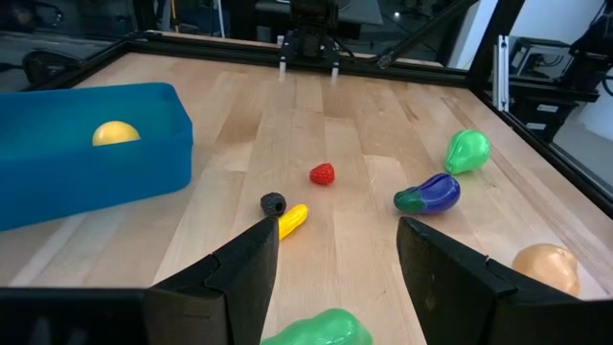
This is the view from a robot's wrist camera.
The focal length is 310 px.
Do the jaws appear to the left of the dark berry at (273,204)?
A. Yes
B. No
B
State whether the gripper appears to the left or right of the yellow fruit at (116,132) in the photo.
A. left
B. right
B
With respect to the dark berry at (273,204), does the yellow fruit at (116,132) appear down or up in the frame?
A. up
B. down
A
